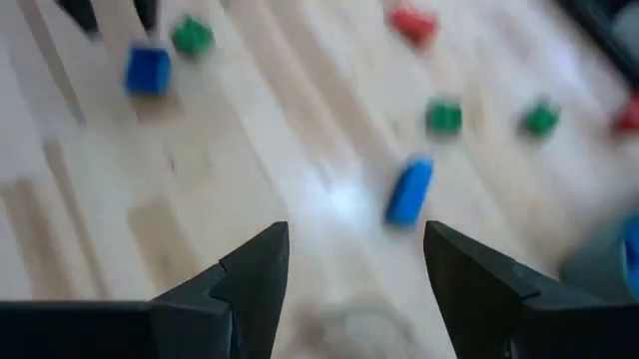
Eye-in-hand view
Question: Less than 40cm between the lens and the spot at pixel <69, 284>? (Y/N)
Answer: Y

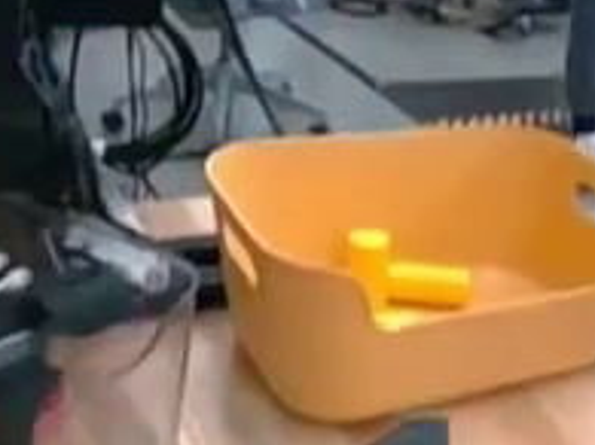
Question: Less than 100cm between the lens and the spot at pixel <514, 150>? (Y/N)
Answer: Y

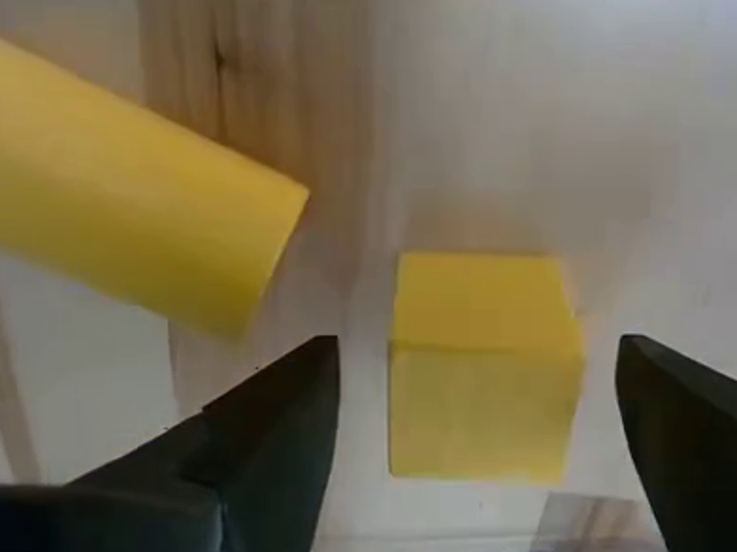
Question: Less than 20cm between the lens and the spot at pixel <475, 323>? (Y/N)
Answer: Y

